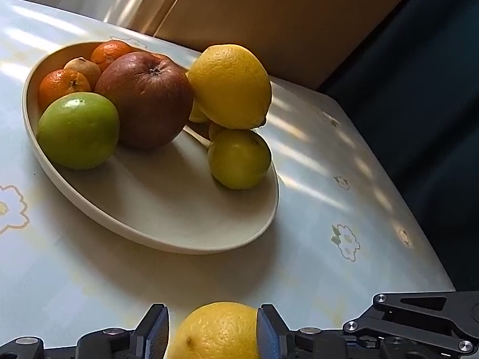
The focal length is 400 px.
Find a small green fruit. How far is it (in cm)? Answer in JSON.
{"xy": [239, 158], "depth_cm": 28.3}
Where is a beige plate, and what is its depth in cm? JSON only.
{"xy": [164, 217], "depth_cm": 25.2}
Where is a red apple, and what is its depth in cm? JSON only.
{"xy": [146, 100], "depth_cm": 23.6}
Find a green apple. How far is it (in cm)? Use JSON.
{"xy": [78, 130], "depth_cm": 20.4}
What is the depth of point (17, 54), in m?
0.27
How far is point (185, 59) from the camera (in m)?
0.42
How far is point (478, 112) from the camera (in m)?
0.50
